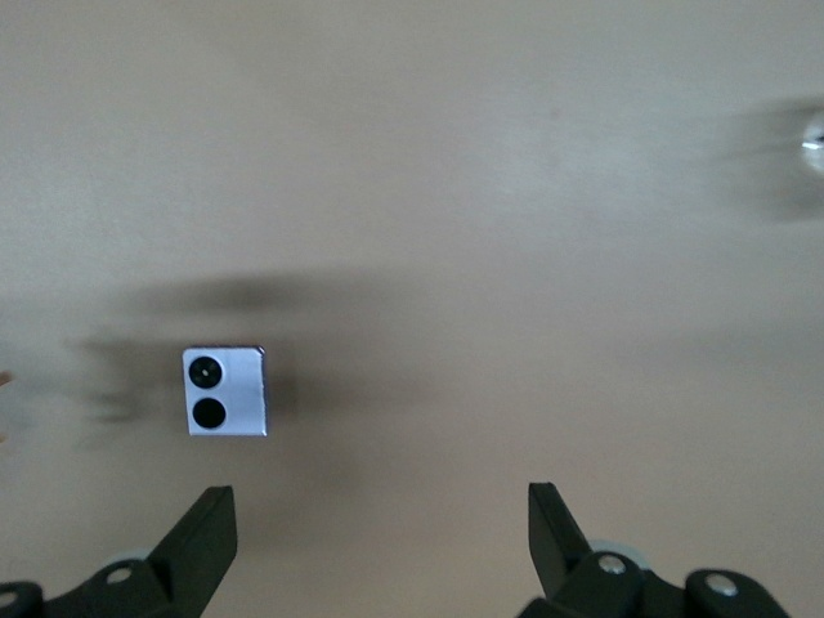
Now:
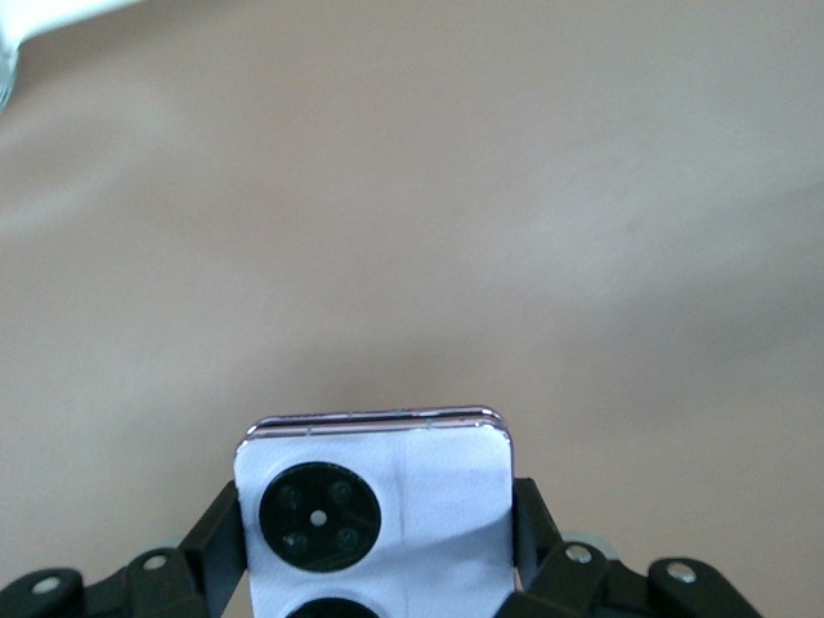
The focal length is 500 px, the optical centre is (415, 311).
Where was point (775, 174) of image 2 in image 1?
[680, 97]
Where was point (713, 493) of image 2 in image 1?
[561, 329]
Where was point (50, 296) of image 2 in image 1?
[58, 32]
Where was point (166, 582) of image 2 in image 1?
on the gripper
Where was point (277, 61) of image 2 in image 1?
out of view
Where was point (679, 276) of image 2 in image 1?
[585, 158]
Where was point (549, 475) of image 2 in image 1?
[446, 287]
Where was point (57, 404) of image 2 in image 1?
[50, 133]
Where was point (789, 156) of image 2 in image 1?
[695, 86]
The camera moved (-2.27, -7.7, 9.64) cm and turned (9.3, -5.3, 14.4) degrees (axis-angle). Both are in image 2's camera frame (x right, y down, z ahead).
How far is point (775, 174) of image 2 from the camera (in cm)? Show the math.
Same point in image 1: (680, 97)
Lens distortion: small
With the camera's turn undone = (680, 97) rotated by (-9.3, 5.3, -14.4) degrees = (670, 117)
Parallax in x = 670 - 775 = -105 px
Pixels from centre = 670 - 415 = 255 px
Depth = (focal length × move right - pixels from centre × move ahead) / parallax = (500 × (-2.27) - 255 × 9.64) / (-105) = (-1135 - 2458.2) / (-105) = -3593.2 / (-105) = 34.2 cm
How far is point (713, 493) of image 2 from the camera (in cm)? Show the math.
Same point in image 1: (561, 329)
Lens distortion: small
With the camera's turn undone = (561, 329) rotated by (-9.3, 5.3, -14.4) degrees = (625, 368)
Parallax in y = 368 - 493 = -125 px
Pixels from centre = 368 - 311 = 57 px
Depth = (focal length × move down - pixels from centre × move ahead) / parallax = (500 × (-7.7) - 57 × 9.64) / (-125) = (-3850 - 549.48) / (-125) = -4399.48 / (-125) = 35.2 cm
